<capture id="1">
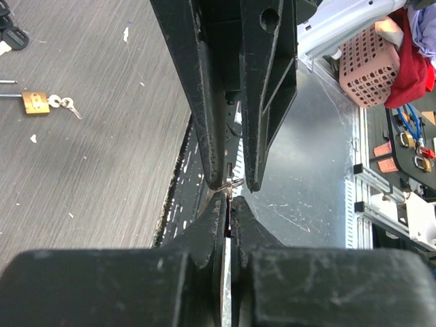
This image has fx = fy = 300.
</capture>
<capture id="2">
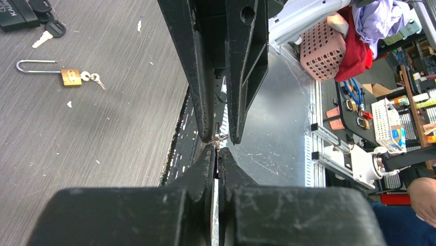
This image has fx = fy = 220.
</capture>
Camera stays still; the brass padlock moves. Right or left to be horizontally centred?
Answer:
Right.
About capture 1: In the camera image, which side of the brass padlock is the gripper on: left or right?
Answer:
Right.
